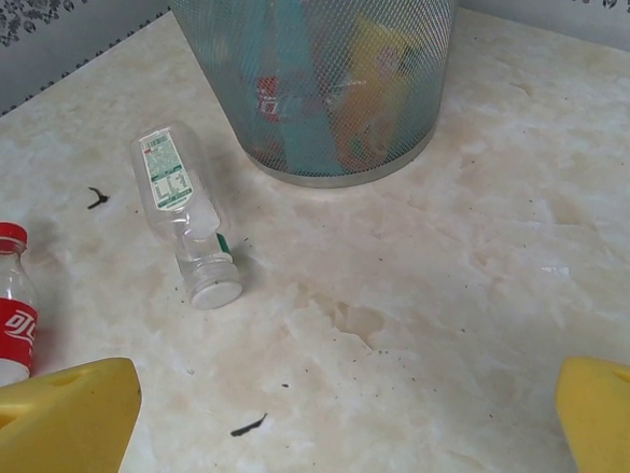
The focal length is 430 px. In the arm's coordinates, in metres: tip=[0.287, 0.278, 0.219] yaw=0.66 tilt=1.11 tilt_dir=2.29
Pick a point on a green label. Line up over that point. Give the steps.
Green label: pixel (166, 170)
Where the gripper would land: below the picture
Offset right in the picture ~ -0.161 m
Offset up in the picture ~ 0.211 m
Picture right, in the arm's axes = (cos(yaw), sin(yaw)) = (cos(0.66), sin(0.66)) = (0.790, 0.613)
Picture up, in the arm's axes = (-sin(yaw), cos(yaw)) = (-0.613, 0.790)
Move = offset right * picture right + offset up * picture up = -0.161 * (0.790, 0.613) + 0.211 * (-0.613, 0.790) = (-0.257, 0.068) m
Target = tip + move = (0.287, 0.278) + (-0.257, 0.068) = (0.030, 0.346) m
Distance to move = sqrt((-0.257)**2 + 0.068**2) = 0.266 m
Lined up to begin with (within 0.02 m)? 0.266 >= 0.02, so no
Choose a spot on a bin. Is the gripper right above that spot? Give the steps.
Bin: pixel (324, 74)
Where the gripper would land: below the picture
Offset right in the picture ~ -0.022 m
Offset up in the picture ~ 0.222 m
Picture right, in the arm's axes = (cos(yaw), sin(yaw)) = (cos(0.66), sin(0.66)) = (0.790, 0.613)
Picture up, in the arm's axes = (-sin(yaw), cos(yaw)) = (-0.613, 0.790)
Move = offset right * picture right + offset up * picture up = -0.022 * (0.790, 0.613) + 0.222 * (-0.613, 0.790) = (-0.153, 0.162) m
Target = tip + move = (0.287, 0.278) + (-0.153, 0.162) = (0.134, 0.440) m
Distance to move = sqrt((-0.153)**2 + 0.162**2) = 0.223 m
Lined up (within 0.02 m)? 0.223 >= 0.02, so no
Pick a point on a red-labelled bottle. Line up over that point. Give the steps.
Red-labelled bottle: pixel (10, 317)
Where the gripper would land: below the picture
Offset right in the picture ~ -0.257 m
Offset up in the picture ~ 0.097 m
Picture right, in the arm's axes = (cos(yaw), sin(yaw)) = (cos(0.66), sin(0.66)) = (0.790, 0.613)
Picture up, in the arm's axes = (-sin(yaw), cos(yaw)) = (-0.613, 0.790)
Move = offset right * picture right + offset up * picture up = -0.257 * (0.790, 0.613) + 0.097 * (-0.613, 0.790) = (-0.262, -0.081) m
Target = tip + move = (0.287, 0.278) + (-0.262, -0.081) = (0.025, 0.197) m
Distance to move = sqrt((-0.262)**2 + (-0.081)**2) = 0.274 m
Lined up to begin with (within 0.02 m)? 0.274 >= 0.02, so no
